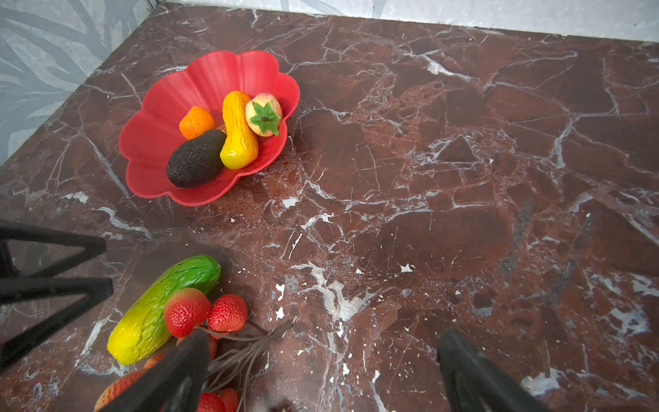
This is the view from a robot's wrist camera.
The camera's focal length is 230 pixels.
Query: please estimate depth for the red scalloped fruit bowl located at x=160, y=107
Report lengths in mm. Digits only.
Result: 356
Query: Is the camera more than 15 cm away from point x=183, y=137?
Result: yes
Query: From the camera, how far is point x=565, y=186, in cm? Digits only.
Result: 25.8
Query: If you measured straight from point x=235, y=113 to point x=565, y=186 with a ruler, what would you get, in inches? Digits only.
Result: 15.9
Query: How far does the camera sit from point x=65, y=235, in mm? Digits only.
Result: 211
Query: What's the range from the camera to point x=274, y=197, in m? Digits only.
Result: 0.308
